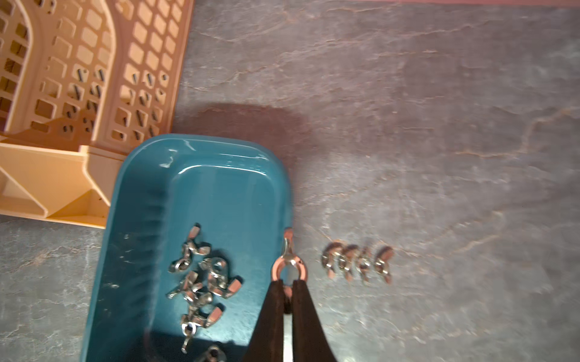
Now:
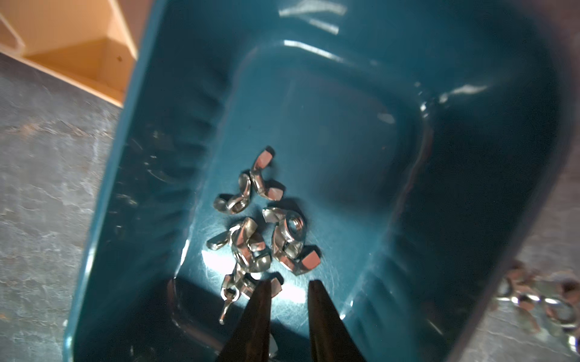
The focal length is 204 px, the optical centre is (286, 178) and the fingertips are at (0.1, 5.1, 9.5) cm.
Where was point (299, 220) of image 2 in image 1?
[221, 261]
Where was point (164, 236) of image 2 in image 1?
[138, 300]
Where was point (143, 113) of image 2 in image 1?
[116, 229]
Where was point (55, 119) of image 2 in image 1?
[57, 247]
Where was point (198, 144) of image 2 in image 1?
[153, 234]
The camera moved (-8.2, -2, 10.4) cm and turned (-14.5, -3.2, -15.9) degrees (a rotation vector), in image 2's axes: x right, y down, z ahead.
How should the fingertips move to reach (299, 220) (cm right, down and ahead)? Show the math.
Same point in image 1: (221, 261)
Lens distortion: small
Without the rotation = (221, 261) rotated by (14.5, 3.2, 15.9) degrees = (225, 188)
Parallax in x = 225 − 299 = -74 px
Pixels from centre = 225 − 286 = -61 px
Depth = (focal length × move right − pixels from centre × move ahead) / parallax = (204 × (-8.2) − (-61) × 10.4) / (-74) = (-1672.8 − (-634.4)) / (-74) = -1038.4 / (-74) = 14.0 cm
Right of the camera ≈ 0.9 cm
Down from the camera ≈ 2.7 cm
From the fingertips = (right, down, depth) − fingertips = (0.9, 2.7, 14.0) − (0.1, 5.1, 9.5) = (0.8, -2.4, 4.5) cm
Between the fingers? no
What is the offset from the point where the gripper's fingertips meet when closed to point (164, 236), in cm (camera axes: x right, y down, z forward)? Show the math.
Same point in image 1: (138, 300)
Lens distortion: small, but non-square pixels can throw off triangulation
Depth by eye ≈ 13.9 cm
Right of the camera ≈ -8.3 cm
Down from the camera ≈ 3.7 cm
From the fingertips = (right, down, depth) − fingertips = (-8.3, 3.7, 13.9) − (0.1, 5.1, 9.5) = (-8.4, -1.4, 4.4) cm
Between the fingers? no
